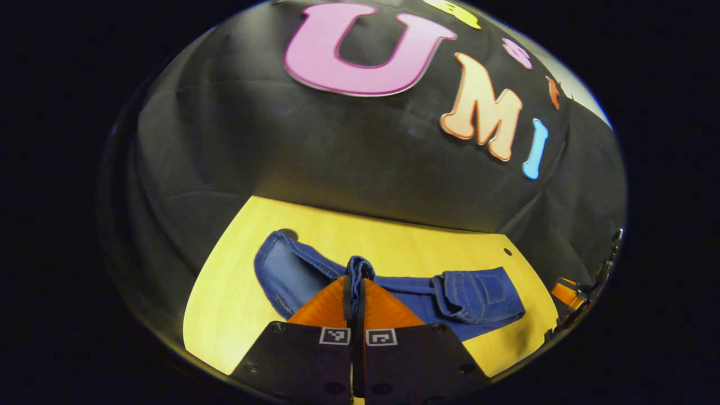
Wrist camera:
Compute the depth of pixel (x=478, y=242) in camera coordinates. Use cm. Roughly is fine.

Approx. 57 cm

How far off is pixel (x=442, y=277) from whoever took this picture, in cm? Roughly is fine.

Approx. 33 cm

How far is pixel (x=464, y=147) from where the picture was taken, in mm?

Approx. 382 mm

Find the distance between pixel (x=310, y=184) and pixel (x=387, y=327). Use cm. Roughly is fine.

Approx. 40 cm

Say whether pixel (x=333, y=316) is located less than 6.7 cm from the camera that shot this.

No

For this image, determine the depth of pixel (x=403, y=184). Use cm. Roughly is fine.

Approx. 44 cm

